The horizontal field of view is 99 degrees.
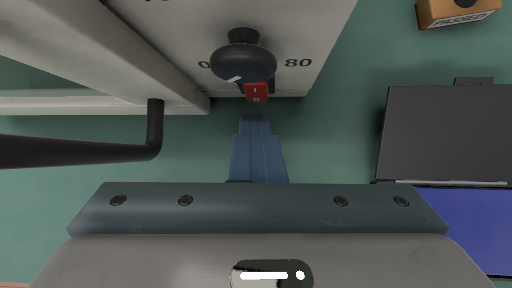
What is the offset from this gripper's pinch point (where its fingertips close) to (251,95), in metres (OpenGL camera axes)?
(-0.002, 0.021, 0.009)

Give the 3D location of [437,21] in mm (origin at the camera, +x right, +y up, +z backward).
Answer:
(146, 98, -177)

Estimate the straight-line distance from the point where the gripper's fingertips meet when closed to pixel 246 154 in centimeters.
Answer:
5.3

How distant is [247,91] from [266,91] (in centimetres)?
1.3

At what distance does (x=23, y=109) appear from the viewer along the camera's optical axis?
17.6cm

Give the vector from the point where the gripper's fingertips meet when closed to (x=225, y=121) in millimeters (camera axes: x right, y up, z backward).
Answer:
(-26, 7, -38)

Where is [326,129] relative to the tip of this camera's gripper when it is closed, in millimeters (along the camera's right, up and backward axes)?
(63, 0, -30)

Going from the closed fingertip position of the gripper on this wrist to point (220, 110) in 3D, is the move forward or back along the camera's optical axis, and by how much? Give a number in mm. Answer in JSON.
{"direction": "forward", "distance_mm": 39}

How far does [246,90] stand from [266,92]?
0.01m

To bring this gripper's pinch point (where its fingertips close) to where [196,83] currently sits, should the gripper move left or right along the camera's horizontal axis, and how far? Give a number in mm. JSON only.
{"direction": "left", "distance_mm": 41}

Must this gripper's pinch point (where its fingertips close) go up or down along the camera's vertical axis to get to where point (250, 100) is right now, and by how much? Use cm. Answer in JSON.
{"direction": "up", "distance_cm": 1.9}

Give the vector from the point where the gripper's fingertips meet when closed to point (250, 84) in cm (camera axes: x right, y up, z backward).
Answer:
(-0.2, 2.5, 2.2)

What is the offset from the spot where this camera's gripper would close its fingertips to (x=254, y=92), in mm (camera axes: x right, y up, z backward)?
(0, 22, 13)

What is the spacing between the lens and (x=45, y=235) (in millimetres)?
211

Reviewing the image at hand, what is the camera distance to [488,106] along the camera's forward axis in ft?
0.50

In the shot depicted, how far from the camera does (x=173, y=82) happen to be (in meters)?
0.12

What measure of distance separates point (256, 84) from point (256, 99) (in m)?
0.02

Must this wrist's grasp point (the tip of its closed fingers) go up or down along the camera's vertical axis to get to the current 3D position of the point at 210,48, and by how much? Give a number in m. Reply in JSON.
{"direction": "up", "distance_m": 0.032}

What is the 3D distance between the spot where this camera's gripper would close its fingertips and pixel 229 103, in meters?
0.05

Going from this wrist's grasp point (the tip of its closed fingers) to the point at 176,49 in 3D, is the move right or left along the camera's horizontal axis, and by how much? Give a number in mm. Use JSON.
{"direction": "left", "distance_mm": 37}
